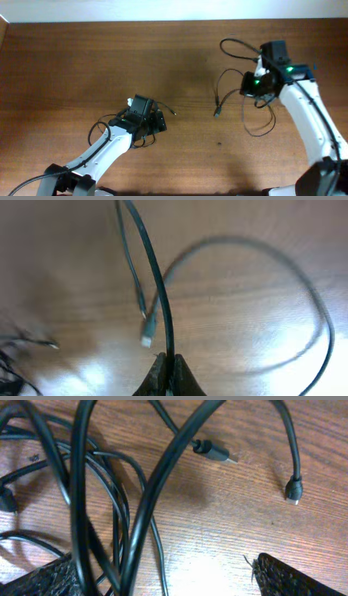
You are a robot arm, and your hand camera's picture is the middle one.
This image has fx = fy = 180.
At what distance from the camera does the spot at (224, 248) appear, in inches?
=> It's 8.4 in away.
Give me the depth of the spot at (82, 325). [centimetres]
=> It's about 28.1 cm away.
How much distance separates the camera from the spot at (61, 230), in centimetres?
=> About 25.8 cm.
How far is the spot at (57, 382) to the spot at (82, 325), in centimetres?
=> The distance is about 13.1 cm.
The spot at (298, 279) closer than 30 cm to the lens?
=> yes
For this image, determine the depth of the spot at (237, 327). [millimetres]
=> 227 mm or so.
